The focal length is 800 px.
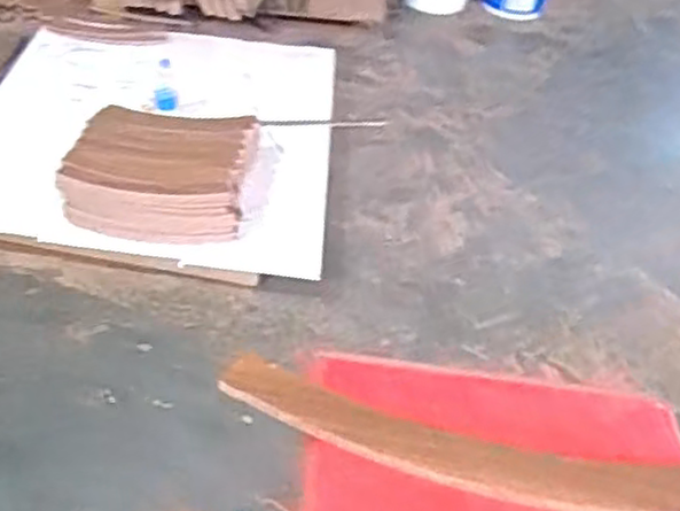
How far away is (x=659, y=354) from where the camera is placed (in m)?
2.18

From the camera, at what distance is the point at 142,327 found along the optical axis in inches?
79.58

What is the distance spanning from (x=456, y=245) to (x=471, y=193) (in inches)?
11.52

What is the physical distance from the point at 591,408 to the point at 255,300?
4.761 feet

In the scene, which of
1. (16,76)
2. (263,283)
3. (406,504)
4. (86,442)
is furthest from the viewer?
(16,76)

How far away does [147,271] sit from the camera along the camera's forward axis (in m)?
2.11

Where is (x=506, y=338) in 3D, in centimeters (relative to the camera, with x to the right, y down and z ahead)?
(40.8, 20.9, 218.8)

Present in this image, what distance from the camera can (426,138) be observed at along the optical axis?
2855mm

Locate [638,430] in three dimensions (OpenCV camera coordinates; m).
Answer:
(0.248, 0.149, 0.759)

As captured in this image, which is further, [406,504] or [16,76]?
[16,76]

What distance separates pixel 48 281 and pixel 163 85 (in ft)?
2.68

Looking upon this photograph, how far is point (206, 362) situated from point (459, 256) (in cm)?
83.7

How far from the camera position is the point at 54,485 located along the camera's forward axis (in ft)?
5.30

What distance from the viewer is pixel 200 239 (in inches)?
83.07

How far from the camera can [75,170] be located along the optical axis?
2018mm

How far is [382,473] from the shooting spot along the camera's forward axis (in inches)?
26.13

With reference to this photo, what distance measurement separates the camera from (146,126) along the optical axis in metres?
2.16

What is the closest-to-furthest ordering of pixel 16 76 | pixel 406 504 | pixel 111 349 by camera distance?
pixel 406 504 → pixel 111 349 → pixel 16 76

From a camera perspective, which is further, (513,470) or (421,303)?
(421,303)

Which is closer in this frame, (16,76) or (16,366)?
(16,366)

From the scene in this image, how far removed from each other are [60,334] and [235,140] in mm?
693

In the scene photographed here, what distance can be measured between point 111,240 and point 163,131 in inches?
13.10

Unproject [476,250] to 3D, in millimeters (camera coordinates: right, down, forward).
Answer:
(375, -16, 2433)
